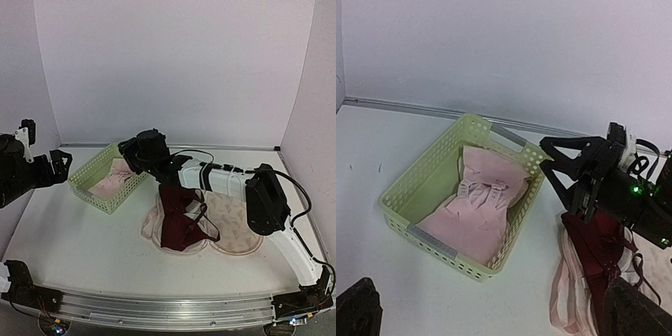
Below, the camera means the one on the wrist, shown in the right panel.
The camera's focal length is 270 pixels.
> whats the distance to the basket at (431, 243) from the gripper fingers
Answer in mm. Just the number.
276
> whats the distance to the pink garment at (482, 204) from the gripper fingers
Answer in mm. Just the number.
367
